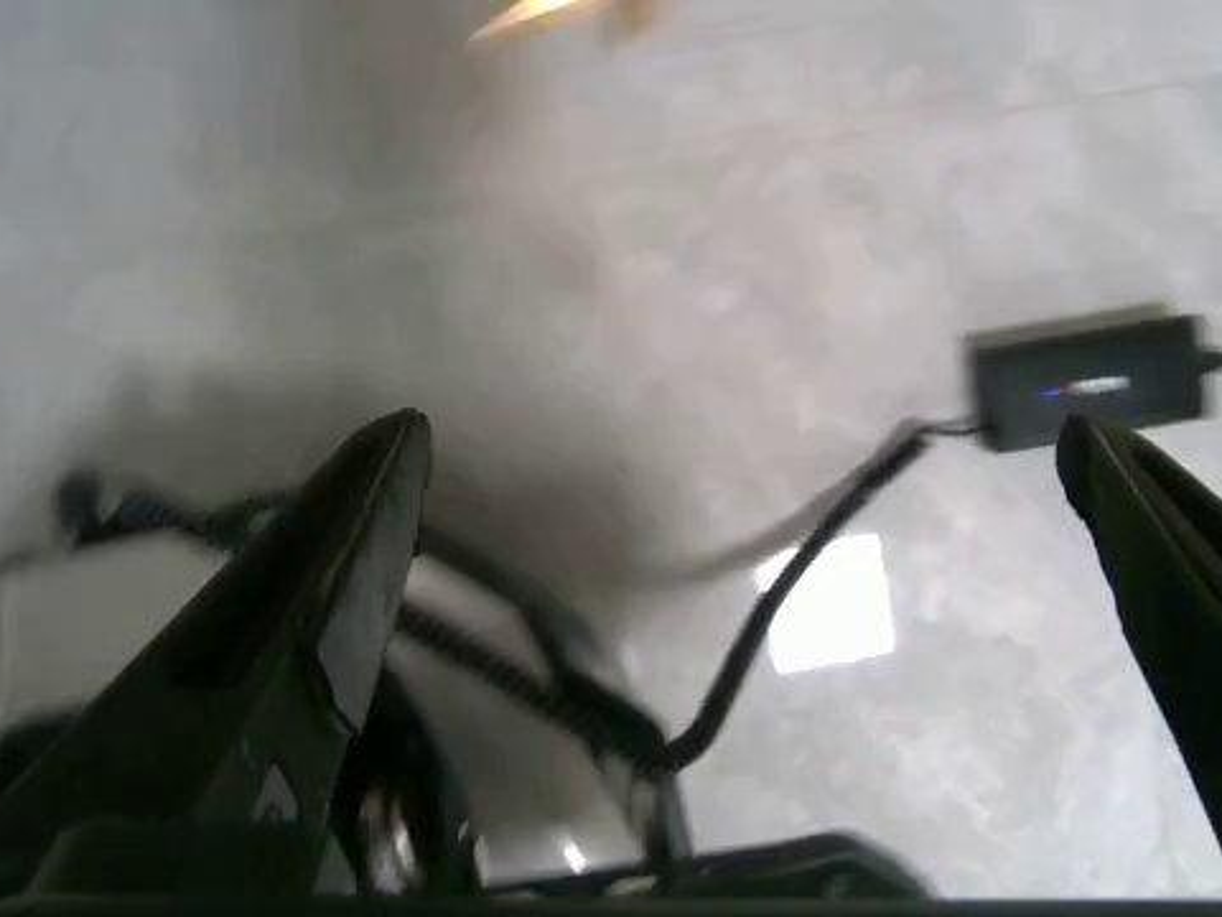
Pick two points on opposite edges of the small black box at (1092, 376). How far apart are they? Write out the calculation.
Real size ≈ 20.0 cm
Opposite edges: (977, 395), (1200, 359)
Apparent size = √((1200 - 977)² + (395 - 359)²) = 226 px
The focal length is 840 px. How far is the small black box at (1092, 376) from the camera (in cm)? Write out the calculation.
Depth = focal length × real size / apparent size = 840 × 20.0 / 226 = 74.3 cm
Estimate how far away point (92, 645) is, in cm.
51.8
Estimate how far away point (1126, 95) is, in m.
0.75
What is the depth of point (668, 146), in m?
0.74
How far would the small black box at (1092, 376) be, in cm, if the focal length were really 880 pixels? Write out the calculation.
Depth = focal length × real size / apparent size = 880 × 20.0 / 226 = 77.9 cm
